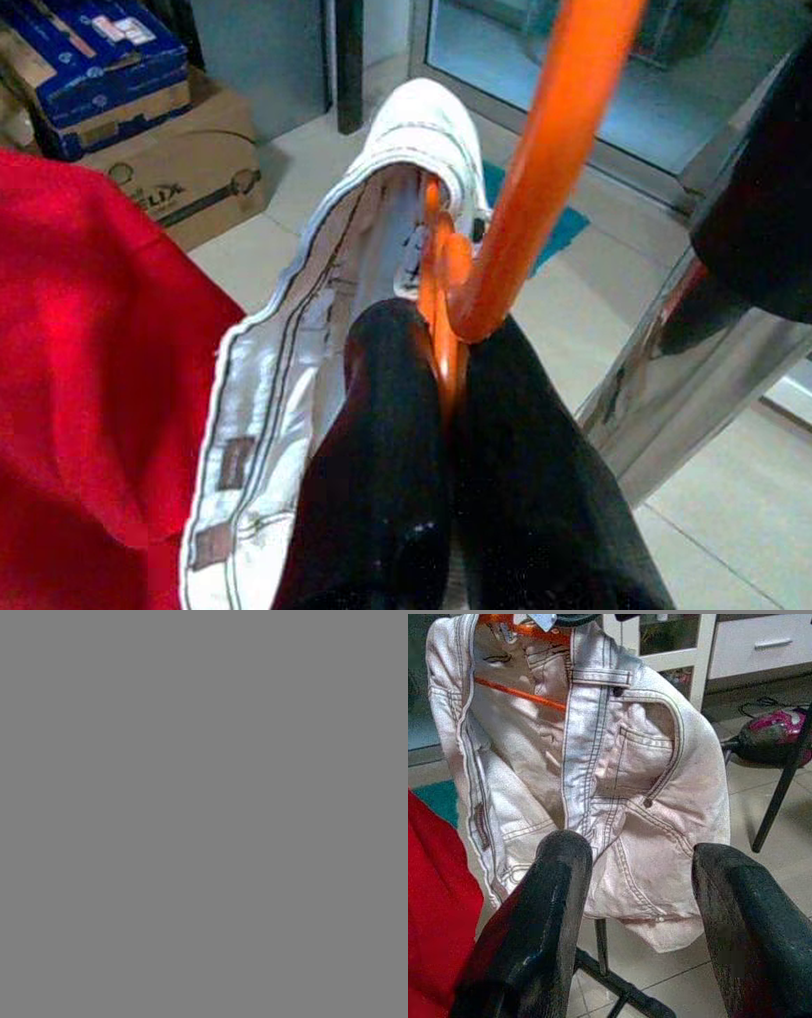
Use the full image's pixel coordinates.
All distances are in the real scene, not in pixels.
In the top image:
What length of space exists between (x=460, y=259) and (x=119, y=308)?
24.4cm

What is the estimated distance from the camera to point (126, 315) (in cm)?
28.0

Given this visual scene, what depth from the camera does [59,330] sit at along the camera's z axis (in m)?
0.259

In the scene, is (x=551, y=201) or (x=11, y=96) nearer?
(x=551, y=201)

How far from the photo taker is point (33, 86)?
817mm

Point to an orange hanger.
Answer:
[561,148]

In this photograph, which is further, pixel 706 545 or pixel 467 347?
pixel 706 545

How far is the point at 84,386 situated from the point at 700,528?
93.5 cm

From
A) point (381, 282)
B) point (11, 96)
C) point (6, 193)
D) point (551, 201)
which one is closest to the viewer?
point (551, 201)

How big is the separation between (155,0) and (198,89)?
23.3 centimetres

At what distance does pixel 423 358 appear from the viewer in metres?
0.071

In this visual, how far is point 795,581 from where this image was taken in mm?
849

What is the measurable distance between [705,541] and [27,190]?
39.28 inches

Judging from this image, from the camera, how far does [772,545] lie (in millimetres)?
880

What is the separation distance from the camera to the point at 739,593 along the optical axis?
0.843 m

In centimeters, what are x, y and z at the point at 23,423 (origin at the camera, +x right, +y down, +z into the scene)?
(-19.7, 6.1, 28.5)

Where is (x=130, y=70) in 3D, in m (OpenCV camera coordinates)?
(-0.445, -0.379, 0.884)

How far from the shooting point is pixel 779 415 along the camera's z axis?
1.008 metres
